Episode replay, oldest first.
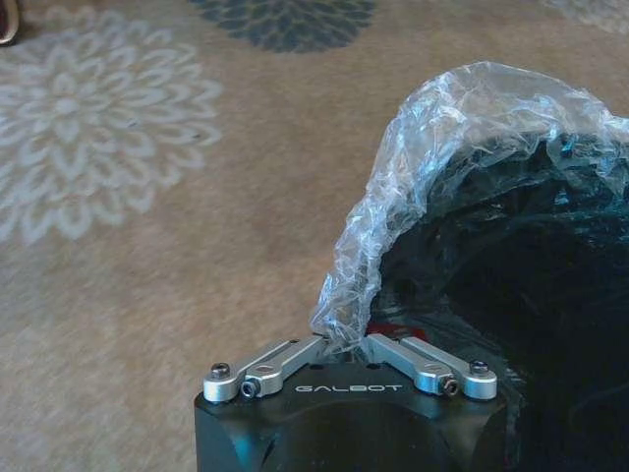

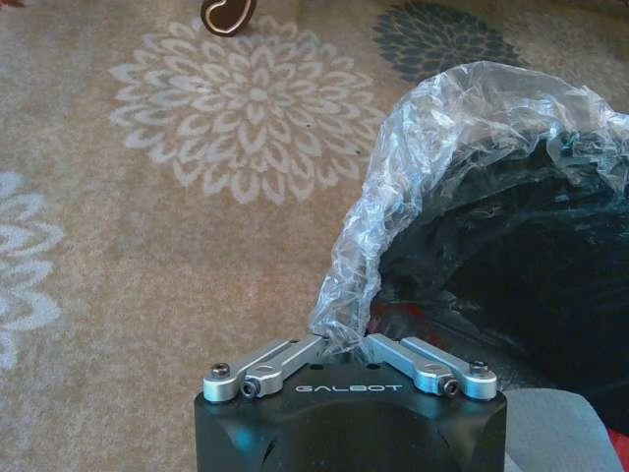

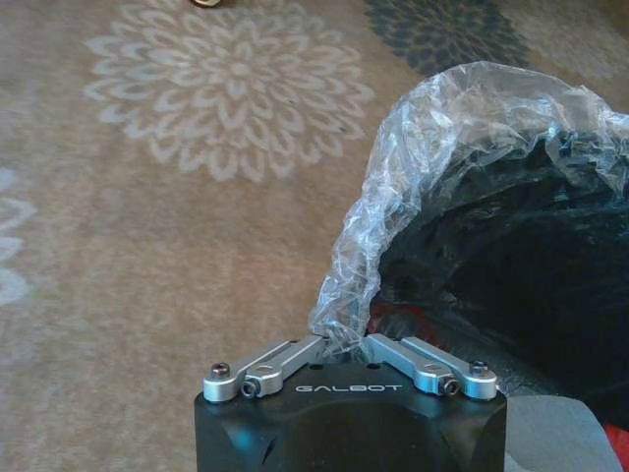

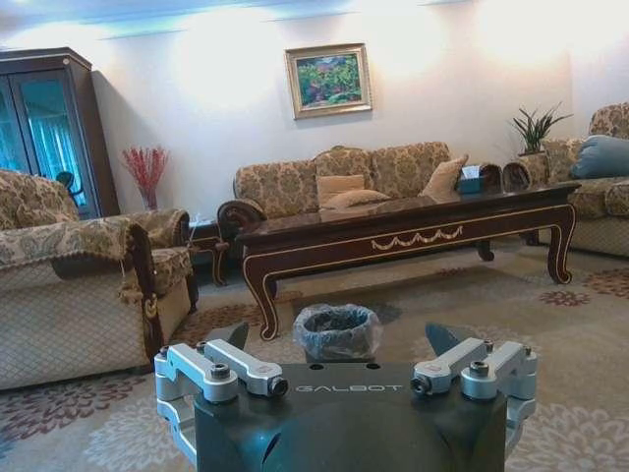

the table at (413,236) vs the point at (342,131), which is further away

Between the table at (413,236) and the point at (342,131), the greater distance from the camera belongs to the point at (342,131).

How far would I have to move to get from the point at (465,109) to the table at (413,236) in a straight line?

The distance separating the point at (465,109) and the table at (413,236) is roughly 2.757 m.

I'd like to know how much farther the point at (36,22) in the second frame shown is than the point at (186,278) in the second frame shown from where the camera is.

The range offset of the point at (36,22) in the second frame shown beyond the point at (186,278) in the second frame shown is 0.146 m.

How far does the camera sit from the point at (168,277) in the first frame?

The z-distance from the camera to the point at (168,277) in the first frame is 0.486 m.

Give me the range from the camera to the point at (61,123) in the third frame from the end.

The point at (61,123) in the third frame from the end appears at a camera distance of 0.544 m.

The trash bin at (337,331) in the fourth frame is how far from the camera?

The distance from the camera to the trash bin at (337,331) in the fourth frame is 1.099 m.

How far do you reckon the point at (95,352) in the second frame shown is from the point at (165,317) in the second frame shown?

Between the point at (95,352) in the second frame shown and the point at (165,317) in the second frame shown, the distance is 0.078 m.

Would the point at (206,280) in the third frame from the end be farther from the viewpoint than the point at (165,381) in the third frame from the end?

Yes.

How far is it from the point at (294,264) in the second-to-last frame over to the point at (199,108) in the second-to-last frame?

The distance of the point at (294,264) in the second-to-last frame from the point at (199,108) in the second-to-last frame is about 0.284 m.

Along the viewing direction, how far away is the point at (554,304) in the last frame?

The point at (554,304) in the last frame is at a depth of 1.747 m.

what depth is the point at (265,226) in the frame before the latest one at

The distance from the camera to the point at (265,226) in the frame before the latest one comes out to 0.520 m.

